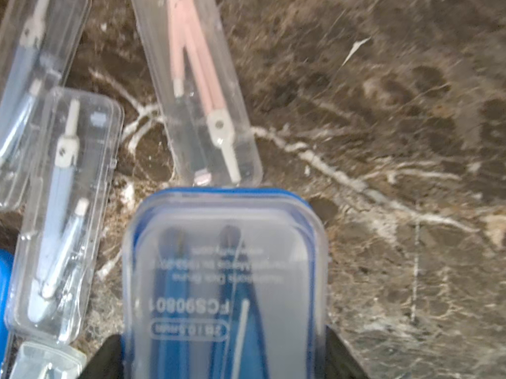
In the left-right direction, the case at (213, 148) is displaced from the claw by 5mm left.
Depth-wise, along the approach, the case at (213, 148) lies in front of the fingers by 104mm.
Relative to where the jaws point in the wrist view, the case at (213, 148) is 11mm up.
